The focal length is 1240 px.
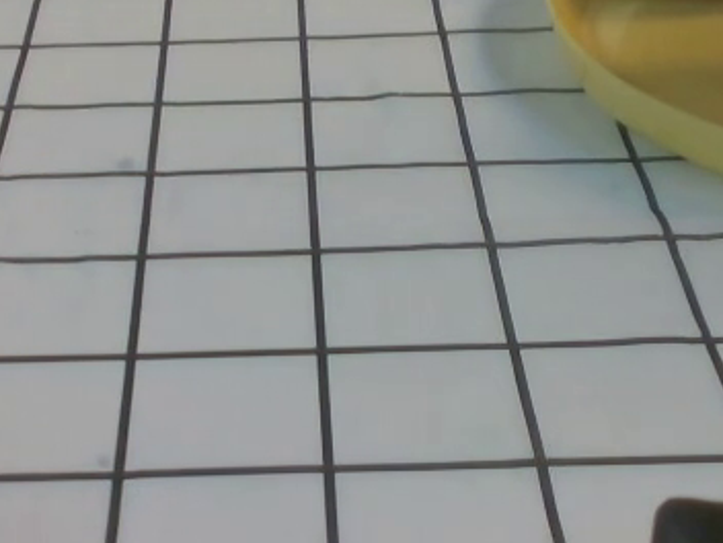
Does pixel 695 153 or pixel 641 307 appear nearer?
pixel 641 307

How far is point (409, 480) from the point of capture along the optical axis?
11.17 inches

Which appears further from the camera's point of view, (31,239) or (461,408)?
(31,239)

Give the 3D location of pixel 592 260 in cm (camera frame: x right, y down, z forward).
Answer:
(6.3, -0.3, 34.5)

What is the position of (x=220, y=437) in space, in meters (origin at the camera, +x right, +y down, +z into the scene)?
(-0.034, 0.040, 0.295)

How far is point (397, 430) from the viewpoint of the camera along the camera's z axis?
11.64 inches

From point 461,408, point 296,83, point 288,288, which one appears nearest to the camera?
point 461,408

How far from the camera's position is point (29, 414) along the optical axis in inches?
11.82

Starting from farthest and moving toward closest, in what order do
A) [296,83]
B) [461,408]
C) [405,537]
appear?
[296,83] → [461,408] → [405,537]

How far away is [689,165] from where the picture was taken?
37.8 centimetres

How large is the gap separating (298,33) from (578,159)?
0.119 metres

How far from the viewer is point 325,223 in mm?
360

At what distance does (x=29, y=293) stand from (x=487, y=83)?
0.557ft

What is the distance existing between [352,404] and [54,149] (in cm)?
14.8

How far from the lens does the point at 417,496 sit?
0.918 feet

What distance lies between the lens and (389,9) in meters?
0.459

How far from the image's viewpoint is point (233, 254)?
0.349 metres

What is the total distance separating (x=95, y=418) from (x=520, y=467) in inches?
4.04

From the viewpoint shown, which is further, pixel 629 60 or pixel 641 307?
pixel 629 60

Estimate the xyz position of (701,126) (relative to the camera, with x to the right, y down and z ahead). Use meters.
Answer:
(0.095, -0.040, 0.361)

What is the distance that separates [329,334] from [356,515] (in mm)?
61

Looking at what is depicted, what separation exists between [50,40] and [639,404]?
0.841 feet

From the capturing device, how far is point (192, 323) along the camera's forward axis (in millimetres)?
326
